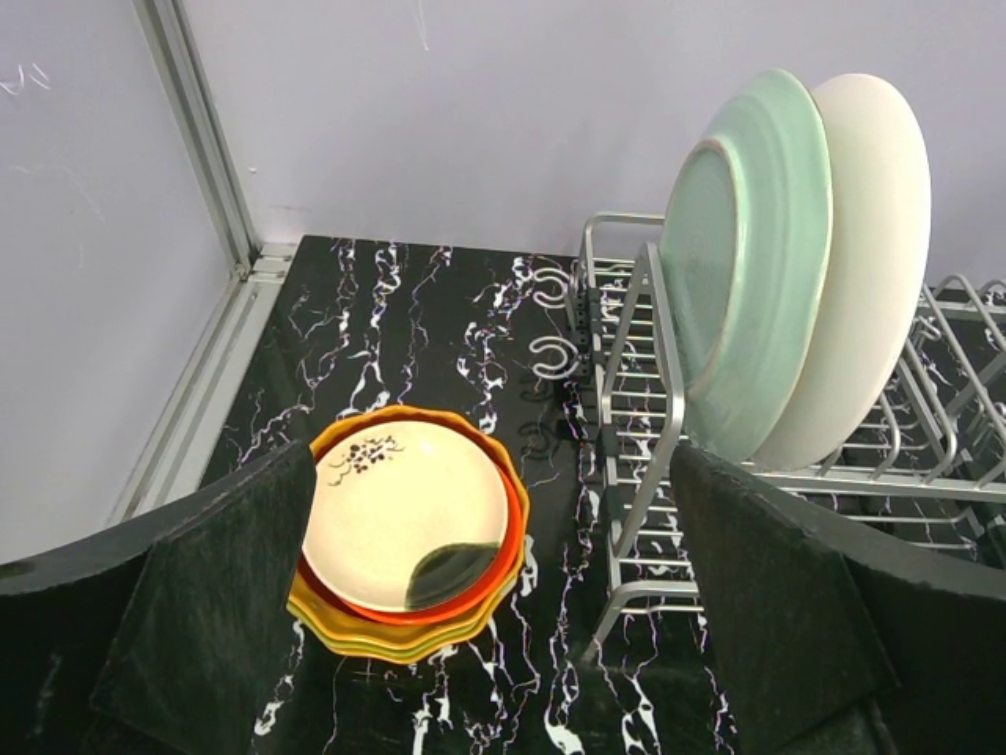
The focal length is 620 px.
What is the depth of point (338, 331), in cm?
65.5
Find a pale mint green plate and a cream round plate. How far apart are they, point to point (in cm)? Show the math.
Pale mint green plate: at (745, 239), depth ≈ 25.3 cm
Cream round plate: at (406, 526), depth ≈ 45.4 cm
Difference in the image plane ≈ 23.9 cm
Depth difference = 45.4 - 25.3 = 20.1 cm
Distance = sqrt(difference in the image plane^2 + depth difference^2) = sqrt(23.9^2 + 20.1^2) = 31.2 cm
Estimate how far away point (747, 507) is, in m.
0.105
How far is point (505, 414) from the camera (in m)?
0.598
